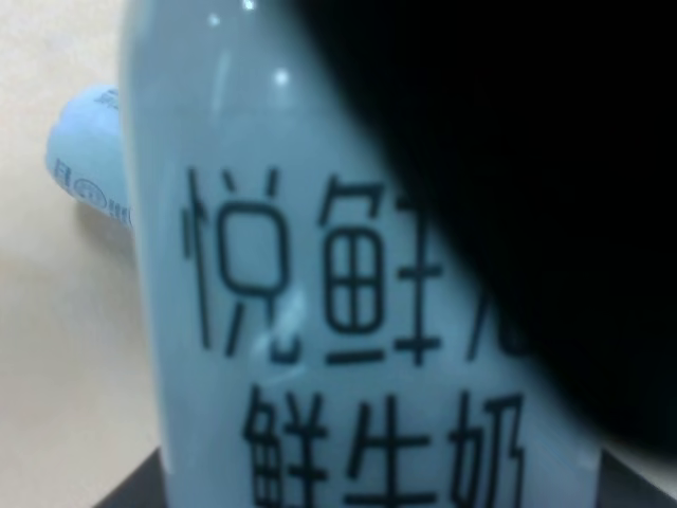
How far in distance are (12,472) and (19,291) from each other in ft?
0.248

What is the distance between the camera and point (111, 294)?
288mm

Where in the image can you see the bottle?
(317,307)

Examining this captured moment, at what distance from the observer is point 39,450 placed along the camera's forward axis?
0.272m

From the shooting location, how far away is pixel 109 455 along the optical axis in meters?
0.275

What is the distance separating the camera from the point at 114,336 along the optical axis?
0.285 m

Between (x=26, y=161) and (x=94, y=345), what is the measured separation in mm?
90

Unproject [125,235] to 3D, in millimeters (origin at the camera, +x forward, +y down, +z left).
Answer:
(294, -9, 98)

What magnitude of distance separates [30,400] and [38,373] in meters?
0.012

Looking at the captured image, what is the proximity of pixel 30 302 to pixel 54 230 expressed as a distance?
0.109ft

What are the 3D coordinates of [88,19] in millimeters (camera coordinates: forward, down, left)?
(312, -113, 121)

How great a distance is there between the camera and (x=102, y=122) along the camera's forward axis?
9.97 inches

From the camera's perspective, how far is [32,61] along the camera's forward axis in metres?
0.305

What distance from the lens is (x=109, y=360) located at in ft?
0.926

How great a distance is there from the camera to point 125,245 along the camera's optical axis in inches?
11.55
